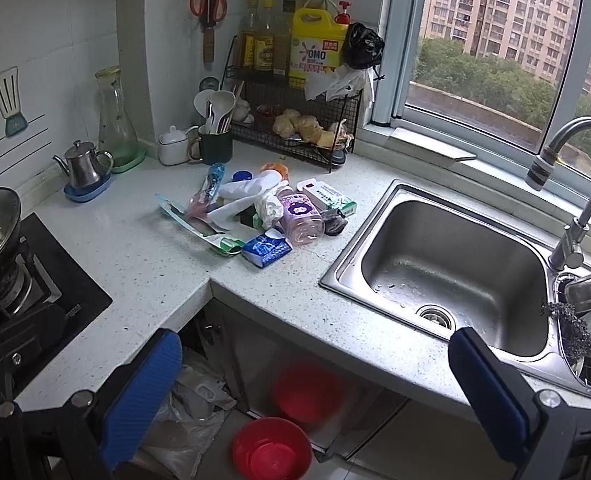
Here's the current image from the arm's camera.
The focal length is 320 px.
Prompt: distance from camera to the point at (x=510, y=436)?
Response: About 5.7 centimeters

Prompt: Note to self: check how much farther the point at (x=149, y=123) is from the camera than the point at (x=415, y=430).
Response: About 25.0 centimeters

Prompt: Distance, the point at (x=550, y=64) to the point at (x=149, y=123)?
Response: About 107.5 centimeters

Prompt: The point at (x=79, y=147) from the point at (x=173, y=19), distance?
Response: About 38.5 centimeters

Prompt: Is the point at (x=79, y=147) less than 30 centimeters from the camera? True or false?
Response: False

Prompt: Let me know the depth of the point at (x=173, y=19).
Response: About 61.1 centimeters

